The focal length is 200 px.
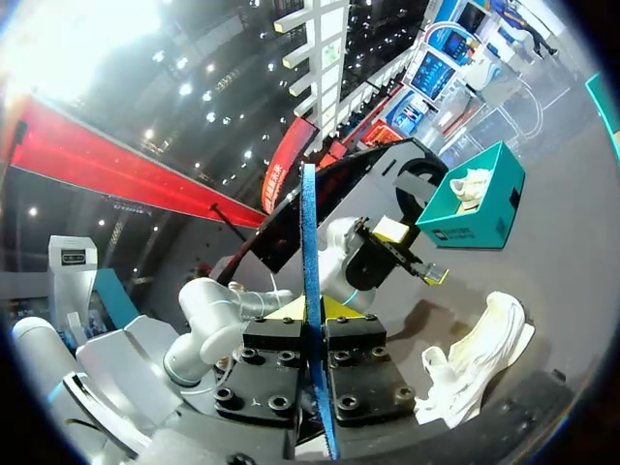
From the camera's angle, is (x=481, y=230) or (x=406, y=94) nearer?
(x=481, y=230)

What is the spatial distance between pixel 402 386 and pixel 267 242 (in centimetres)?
292.6

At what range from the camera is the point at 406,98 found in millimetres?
6128

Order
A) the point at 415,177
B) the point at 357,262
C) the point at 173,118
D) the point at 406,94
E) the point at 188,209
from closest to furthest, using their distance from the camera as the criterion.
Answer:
the point at 357,262 < the point at 415,177 < the point at 173,118 < the point at 188,209 < the point at 406,94

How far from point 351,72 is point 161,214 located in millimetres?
8343

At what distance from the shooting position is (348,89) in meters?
6.676

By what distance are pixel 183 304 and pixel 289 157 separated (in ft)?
21.040

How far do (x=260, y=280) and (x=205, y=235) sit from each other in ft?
15.334

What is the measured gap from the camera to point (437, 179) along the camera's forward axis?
9.055 ft

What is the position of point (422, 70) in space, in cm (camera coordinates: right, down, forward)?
(388.6, -546.9, 506.4)

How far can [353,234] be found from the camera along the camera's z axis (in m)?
0.399

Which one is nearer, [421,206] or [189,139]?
[421,206]

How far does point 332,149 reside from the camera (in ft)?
22.629

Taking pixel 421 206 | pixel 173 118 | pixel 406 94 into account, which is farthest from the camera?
pixel 406 94

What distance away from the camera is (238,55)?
12.303 ft

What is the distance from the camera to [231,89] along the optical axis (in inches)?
172.16

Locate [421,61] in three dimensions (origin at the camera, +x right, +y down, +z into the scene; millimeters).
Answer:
(3733, -5605, 4730)

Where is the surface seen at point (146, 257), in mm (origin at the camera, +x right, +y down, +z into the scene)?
(-5898, 1208, 5391)

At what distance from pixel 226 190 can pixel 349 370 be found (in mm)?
7310

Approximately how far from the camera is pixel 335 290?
45.1cm

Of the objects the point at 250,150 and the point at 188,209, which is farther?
the point at 250,150

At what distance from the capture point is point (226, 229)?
21.076ft

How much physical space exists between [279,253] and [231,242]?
13.945ft
